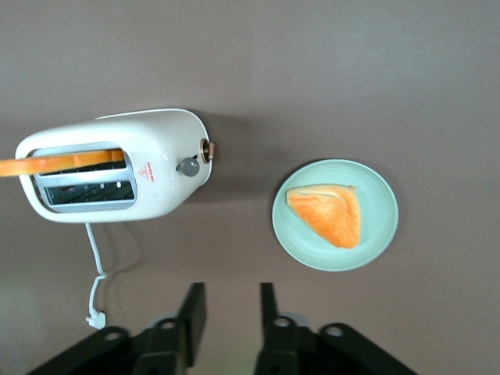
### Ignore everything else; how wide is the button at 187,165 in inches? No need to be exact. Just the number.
1

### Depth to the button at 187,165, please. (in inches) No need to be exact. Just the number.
14

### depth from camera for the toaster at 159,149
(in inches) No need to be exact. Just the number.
14

